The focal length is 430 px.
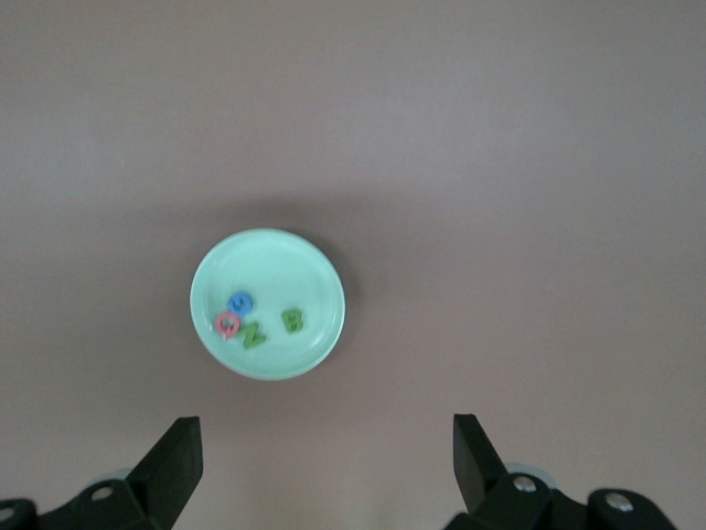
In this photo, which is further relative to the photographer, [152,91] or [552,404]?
[552,404]

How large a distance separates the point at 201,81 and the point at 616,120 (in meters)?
0.50

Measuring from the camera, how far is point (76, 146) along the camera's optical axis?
533mm

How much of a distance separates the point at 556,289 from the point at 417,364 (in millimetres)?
208

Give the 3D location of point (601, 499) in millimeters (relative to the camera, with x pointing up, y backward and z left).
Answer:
(-53, -96, -56)

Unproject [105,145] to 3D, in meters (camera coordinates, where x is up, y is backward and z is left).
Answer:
(0.152, -0.531, 0.314)

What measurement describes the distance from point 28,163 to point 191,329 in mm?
294

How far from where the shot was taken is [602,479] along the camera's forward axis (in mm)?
615

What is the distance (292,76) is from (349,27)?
8.6cm

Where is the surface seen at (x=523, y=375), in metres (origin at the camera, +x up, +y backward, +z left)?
(-0.150, -0.582, -0.230)

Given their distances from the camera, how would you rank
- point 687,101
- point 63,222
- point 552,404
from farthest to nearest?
point 552,404, point 63,222, point 687,101

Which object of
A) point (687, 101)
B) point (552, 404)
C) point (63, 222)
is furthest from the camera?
point (552, 404)

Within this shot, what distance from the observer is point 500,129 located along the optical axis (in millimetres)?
512

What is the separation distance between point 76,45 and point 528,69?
538 millimetres

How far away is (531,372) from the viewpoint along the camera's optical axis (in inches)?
22.86

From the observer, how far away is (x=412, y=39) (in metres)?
0.49

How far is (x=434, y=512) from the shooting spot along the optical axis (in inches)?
25.07

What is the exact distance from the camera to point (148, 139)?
52.8cm

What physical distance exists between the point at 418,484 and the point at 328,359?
23.7cm

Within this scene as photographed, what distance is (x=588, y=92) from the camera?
0.50 meters

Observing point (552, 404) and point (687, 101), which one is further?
point (552, 404)

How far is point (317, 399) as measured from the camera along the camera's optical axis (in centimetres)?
60.1

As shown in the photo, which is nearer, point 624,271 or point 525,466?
point 624,271
